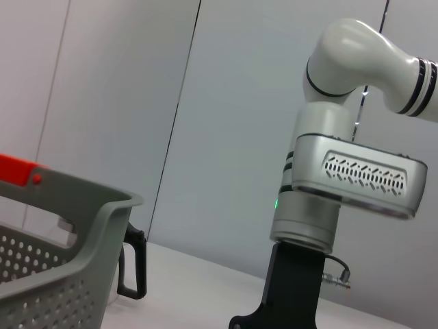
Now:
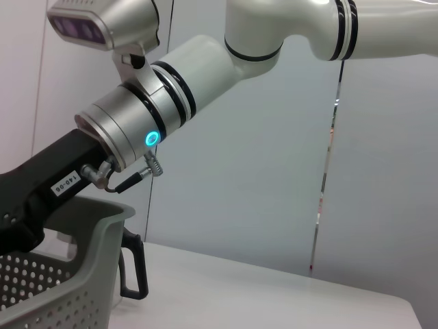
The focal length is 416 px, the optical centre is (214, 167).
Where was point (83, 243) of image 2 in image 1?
[84, 230]
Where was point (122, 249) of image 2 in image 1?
[124, 245]
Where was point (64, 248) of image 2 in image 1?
[64, 236]
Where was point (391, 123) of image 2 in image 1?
[415, 143]
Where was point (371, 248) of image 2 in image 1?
[383, 272]
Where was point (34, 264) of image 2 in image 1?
[30, 247]
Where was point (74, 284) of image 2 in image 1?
[69, 270]
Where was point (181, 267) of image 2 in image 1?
[183, 271]
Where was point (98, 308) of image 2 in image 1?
[93, 301]
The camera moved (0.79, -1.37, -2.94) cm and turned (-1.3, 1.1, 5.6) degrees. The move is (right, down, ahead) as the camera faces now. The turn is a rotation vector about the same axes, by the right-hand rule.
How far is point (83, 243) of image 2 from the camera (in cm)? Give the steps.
Same point in image 1: (84, 230)
Lens distortion: small
With the camera's turn undone = (84, 230) rotated by (1.3, -1.1, -5.6) degrees = (82, 234)
Shift in y = 234 - 243 = -9 px, too small to triangulate
Depth ≈ 38.7 cm
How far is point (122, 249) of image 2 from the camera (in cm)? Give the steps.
Same point in image 1: (124, 245)
Lens distortion: small
With the camera's turn undone = (124, 245) rotated by (1.3, -1.1, -5.6) degrees = (124, 244)
Shift in y = 244 - 249 = -5 px, too small to triangulate
Depth ≈ 87.2 cm
